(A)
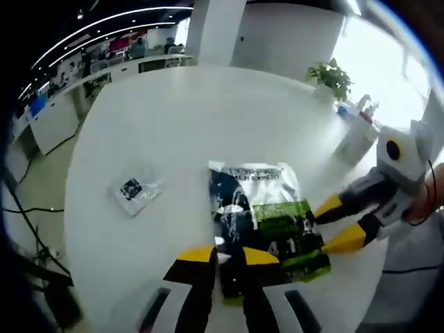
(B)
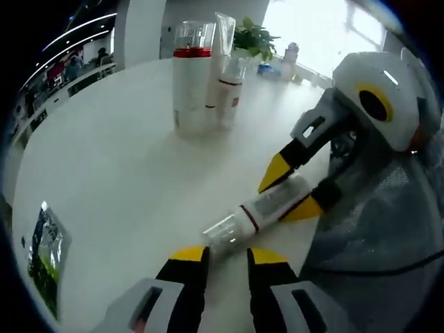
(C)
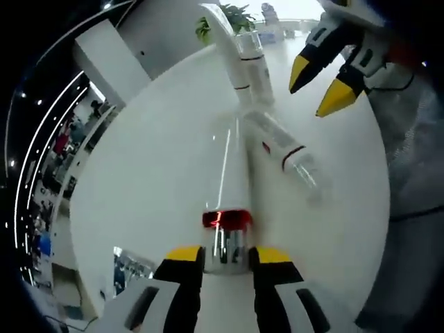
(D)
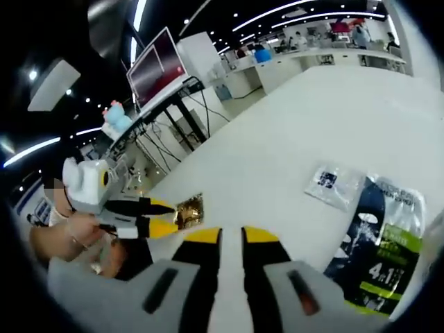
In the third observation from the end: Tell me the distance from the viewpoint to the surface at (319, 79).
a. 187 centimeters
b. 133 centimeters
b

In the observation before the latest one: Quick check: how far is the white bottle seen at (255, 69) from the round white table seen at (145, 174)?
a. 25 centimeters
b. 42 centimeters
a

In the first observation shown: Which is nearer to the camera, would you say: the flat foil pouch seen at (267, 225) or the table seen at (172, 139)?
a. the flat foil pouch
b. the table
a

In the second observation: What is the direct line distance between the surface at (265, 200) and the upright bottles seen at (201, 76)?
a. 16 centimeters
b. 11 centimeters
a

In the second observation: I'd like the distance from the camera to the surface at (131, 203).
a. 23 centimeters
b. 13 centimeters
b

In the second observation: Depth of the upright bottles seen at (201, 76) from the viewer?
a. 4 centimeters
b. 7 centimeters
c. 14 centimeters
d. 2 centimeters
c

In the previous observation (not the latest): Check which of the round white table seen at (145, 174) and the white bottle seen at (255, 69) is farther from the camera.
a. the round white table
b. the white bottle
a

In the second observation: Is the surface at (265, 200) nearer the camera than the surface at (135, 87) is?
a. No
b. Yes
b

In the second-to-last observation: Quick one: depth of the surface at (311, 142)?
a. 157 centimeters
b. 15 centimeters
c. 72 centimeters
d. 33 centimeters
b

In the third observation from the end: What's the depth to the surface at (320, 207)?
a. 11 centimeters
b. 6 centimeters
a

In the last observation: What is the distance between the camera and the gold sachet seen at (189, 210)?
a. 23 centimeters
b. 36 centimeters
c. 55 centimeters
a

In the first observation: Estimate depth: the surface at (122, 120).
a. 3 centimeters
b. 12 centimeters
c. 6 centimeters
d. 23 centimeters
d

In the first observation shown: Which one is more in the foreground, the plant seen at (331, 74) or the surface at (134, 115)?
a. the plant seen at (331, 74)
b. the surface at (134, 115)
b

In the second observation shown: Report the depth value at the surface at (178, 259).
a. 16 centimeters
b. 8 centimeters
b

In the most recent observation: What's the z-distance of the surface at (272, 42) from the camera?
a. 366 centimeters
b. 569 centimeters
a

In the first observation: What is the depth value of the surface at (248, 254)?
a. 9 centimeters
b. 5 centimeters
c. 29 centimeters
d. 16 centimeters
a

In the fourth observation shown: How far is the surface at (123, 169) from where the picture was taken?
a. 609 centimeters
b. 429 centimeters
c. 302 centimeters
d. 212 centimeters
d

